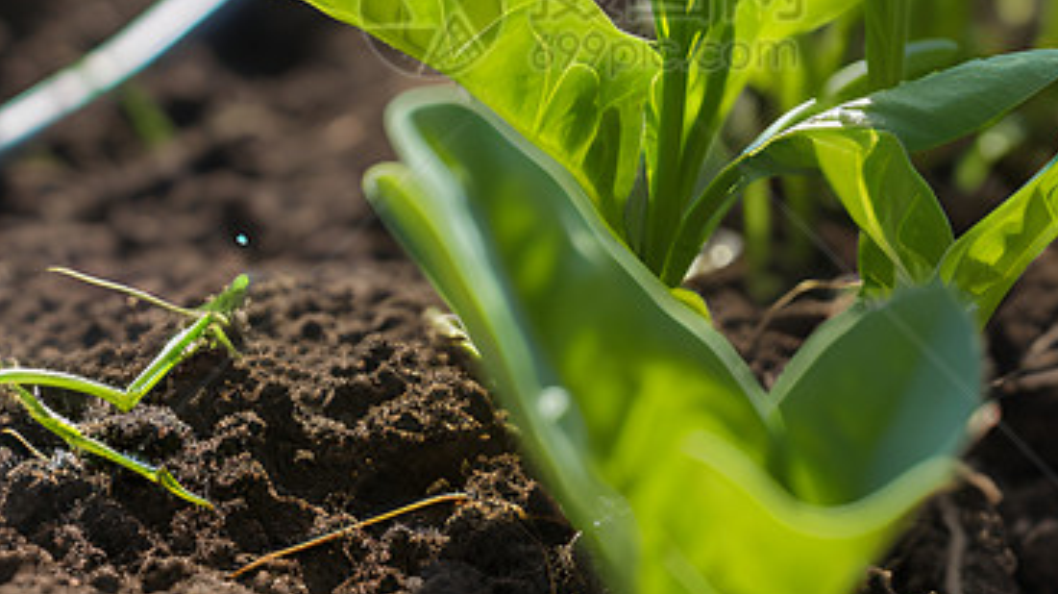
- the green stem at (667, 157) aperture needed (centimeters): 0.5
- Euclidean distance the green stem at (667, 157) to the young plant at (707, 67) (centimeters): 1.8
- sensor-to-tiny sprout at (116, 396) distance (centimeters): 30.9
